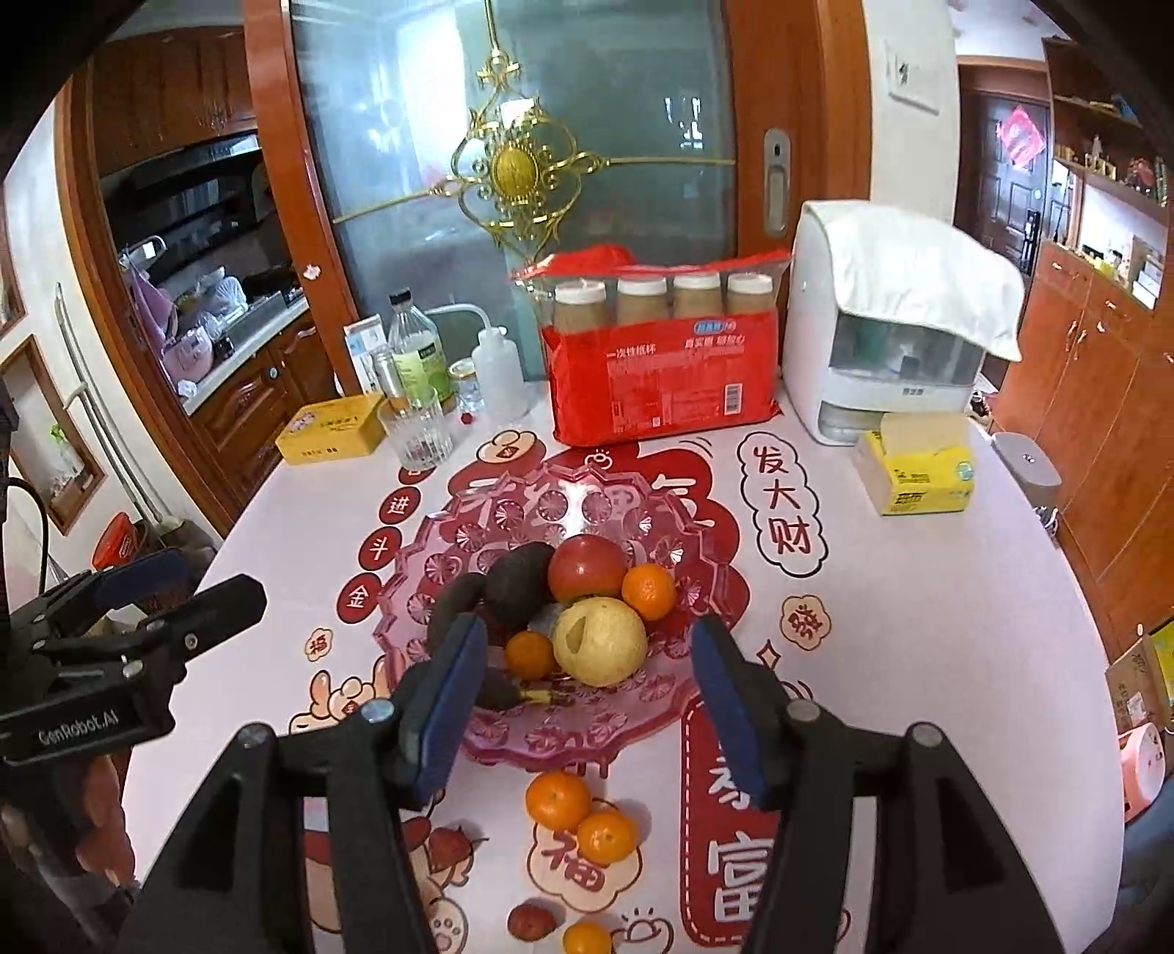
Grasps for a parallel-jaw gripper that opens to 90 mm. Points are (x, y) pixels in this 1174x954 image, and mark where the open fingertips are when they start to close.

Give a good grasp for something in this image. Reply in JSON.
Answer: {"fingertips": [[455, 875], [456, 816]]}

